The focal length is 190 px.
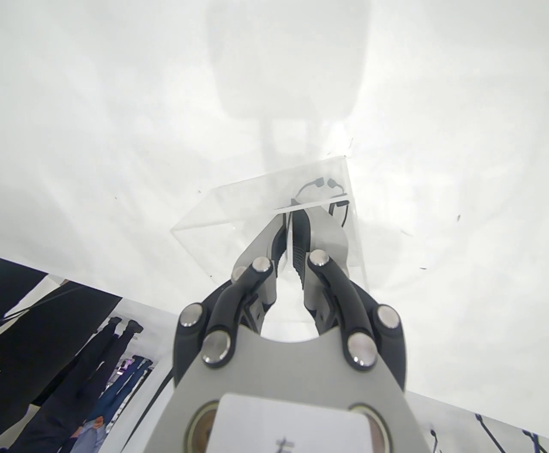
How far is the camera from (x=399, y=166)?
9.9 centimetres

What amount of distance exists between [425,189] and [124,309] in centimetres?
255.9

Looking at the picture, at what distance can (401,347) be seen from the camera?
63 mm

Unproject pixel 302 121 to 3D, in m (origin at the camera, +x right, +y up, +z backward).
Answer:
(0.006, 0.045, -0.095)

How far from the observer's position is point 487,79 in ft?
0.24

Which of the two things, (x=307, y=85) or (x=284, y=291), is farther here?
(x=284, y=291)

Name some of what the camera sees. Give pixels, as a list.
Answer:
- small clear box (239, 206)
- zip tie (289, 233)

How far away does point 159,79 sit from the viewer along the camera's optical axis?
0.316ft

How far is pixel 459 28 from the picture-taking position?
6.7 centimetres

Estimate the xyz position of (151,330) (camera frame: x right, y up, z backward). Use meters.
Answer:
(-1.475, -1.246, -2.018)

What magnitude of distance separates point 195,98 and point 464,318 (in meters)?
0.25

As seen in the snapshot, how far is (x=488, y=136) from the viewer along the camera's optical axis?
8.4 cm

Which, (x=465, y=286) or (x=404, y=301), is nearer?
(x=465, y=286)

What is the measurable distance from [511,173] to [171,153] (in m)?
0.18

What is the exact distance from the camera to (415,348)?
0.20 meters

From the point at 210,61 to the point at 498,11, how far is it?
0.11 meters

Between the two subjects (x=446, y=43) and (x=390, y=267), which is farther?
(x=390, y=267)

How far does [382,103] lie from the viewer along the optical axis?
0.277 ft
